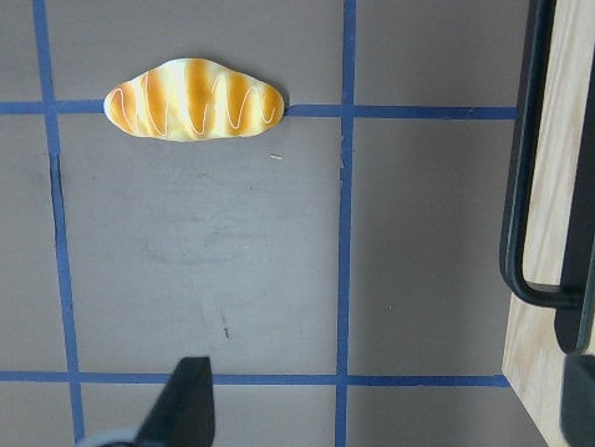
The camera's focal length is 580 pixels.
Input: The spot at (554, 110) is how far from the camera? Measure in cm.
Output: 31.3 centimeters
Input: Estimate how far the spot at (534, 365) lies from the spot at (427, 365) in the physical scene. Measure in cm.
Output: 20.0 centimeters
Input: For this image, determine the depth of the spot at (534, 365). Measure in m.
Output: 0.328 meters
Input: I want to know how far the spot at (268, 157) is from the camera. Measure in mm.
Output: 489 millimeters
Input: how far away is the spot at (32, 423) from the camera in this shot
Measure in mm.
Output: 560 millimeters
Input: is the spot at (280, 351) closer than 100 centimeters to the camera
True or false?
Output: True
